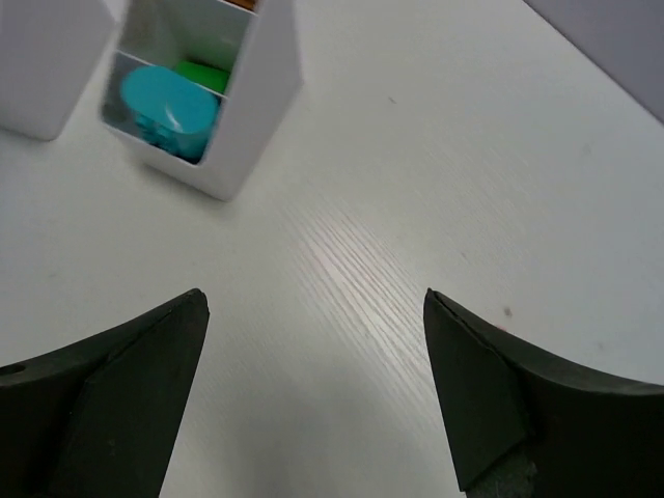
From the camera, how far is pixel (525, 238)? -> I'd say 331 millimetres.
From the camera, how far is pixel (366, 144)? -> I'd say 357 millimetres.
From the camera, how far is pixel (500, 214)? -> I'd say 337 millimetres.
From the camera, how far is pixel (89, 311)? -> I'd say 332 millimetres.
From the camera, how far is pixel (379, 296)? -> I'd say 326 millimetres.
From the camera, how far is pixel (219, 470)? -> I'd say 300 millimetres.
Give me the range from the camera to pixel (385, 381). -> About 310 millimetres from the camera.
